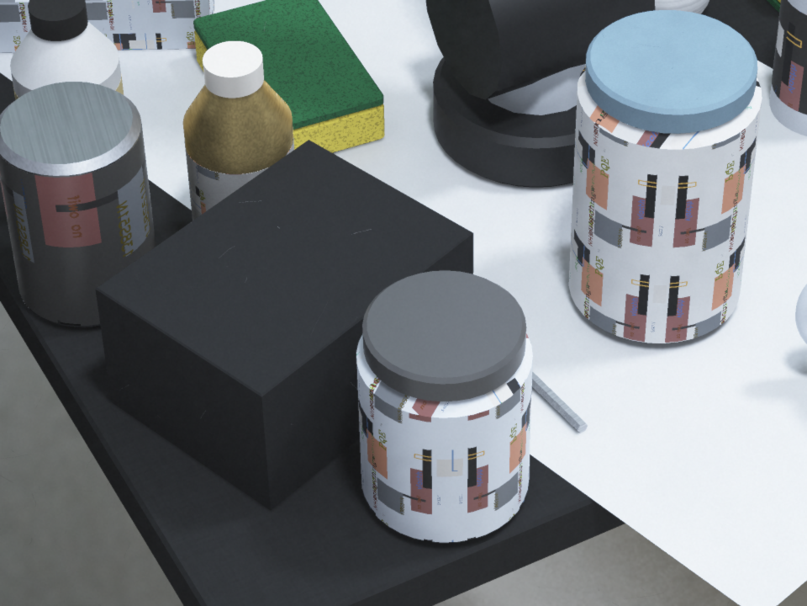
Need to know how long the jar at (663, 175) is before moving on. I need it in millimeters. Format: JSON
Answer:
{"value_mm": 169}
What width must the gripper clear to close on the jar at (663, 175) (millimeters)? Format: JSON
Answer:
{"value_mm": 88}
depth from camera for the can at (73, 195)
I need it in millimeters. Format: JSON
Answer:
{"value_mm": 1160}
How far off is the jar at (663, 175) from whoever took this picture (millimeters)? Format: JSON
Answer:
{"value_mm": 1127}
